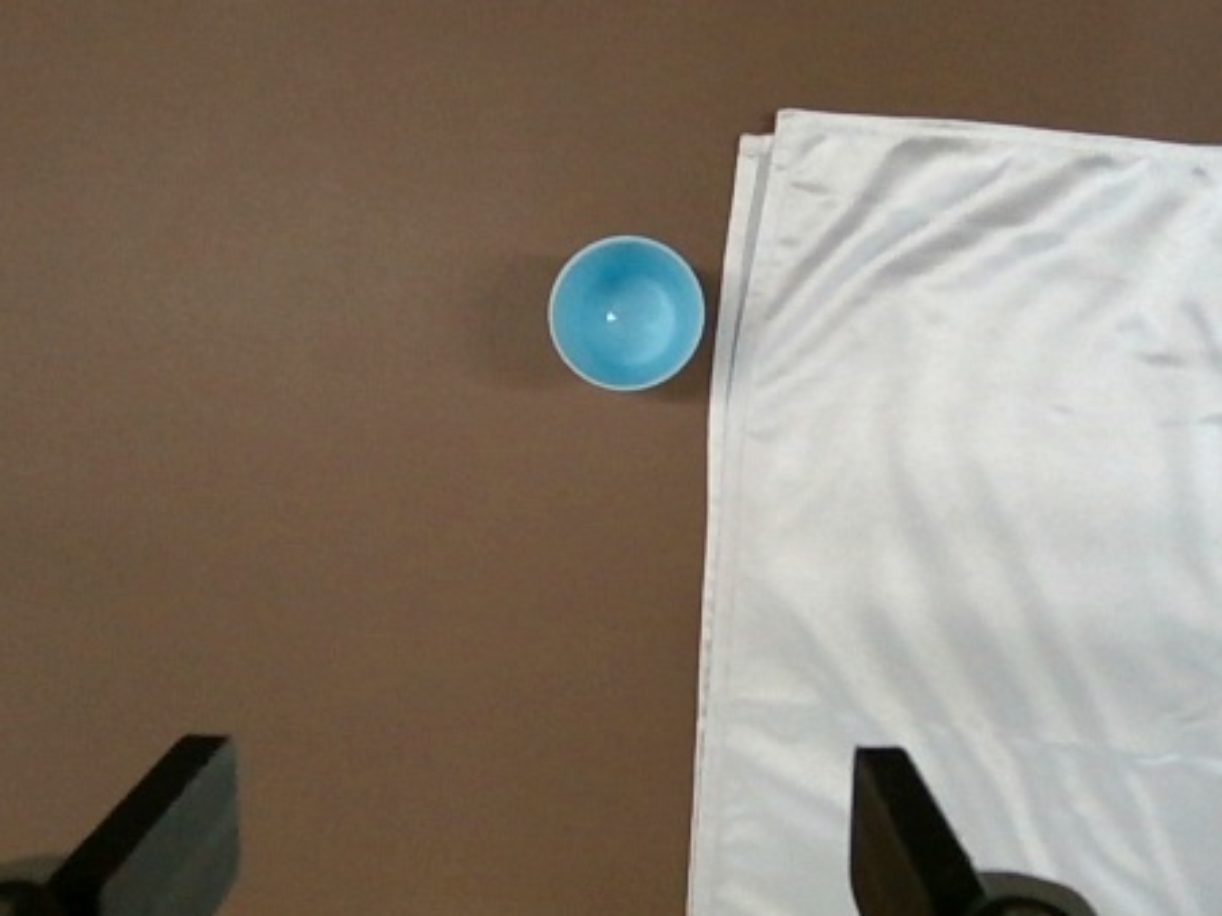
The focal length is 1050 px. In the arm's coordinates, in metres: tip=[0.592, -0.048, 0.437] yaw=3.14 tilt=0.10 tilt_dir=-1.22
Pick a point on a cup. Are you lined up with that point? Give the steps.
Cup: pixel (624, 315)
Where the gripper would land: (624, 509)
Offset right in the picture ≈ 0.002 m
Offset up in the picture ≈ 0.111 m
Picture right, in the arm's axes = (cos(yaw), sin(yaw)) = (cos(3.14), sin(3.14)) = (-1.000, 0.002)
Picture up, in the arm's axes = (-sin(yaw), cos(yaw)) = (-0.002, -1.000)
Move = offset right × picture right + offset up × picture up = 0.002 × (-1.000, 0.002) + 0.111 × (-0.002, -1.000) = (-0.002, -0.111) m
Goal = tip + move = (0.592, -0.048) + (-0.002, -0.111) = (0.590, -0.159) m
Length of the move = √((-0.002)² + (-0.111)²) = 0.111 m
Lined up (within 0.02 m)? 0.111 ≥ 0.02, so no
